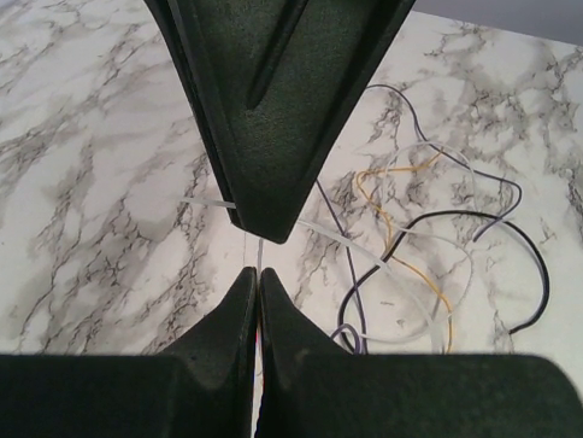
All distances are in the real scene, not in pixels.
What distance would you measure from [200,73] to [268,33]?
0.061 feet

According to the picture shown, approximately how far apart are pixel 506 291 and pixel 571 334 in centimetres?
4.3

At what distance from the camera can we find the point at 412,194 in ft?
1.218

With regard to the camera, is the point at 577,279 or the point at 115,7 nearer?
the point at 577,279

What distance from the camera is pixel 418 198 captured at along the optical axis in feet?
1.209

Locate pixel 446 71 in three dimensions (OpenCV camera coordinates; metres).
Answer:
(0.157, -0.150, 0.488)

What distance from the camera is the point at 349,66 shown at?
0.117 m

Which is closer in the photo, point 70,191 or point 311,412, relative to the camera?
point 311,412

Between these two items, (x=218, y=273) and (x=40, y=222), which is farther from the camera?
(x=40, y=222)

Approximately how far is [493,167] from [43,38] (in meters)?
0.490

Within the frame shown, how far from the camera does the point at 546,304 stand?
310 millimetres

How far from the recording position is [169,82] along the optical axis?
0.462 m

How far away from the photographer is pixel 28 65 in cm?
47.8

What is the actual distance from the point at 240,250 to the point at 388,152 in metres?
0.159

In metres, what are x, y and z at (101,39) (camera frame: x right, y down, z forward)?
(-0.214, -0.202, 0.517)

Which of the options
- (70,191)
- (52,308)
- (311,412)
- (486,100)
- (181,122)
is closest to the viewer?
(311,412)

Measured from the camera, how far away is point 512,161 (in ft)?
1.313

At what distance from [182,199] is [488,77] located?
1.087 feet

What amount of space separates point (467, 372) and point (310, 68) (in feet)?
0.311

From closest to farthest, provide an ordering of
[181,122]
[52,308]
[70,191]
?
[52,308]
[70,191]
[181,122]

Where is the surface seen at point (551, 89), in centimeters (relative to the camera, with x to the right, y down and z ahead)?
(25.3, -12.6, 47.1)

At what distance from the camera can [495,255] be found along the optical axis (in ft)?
1.098

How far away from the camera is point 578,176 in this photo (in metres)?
0.390
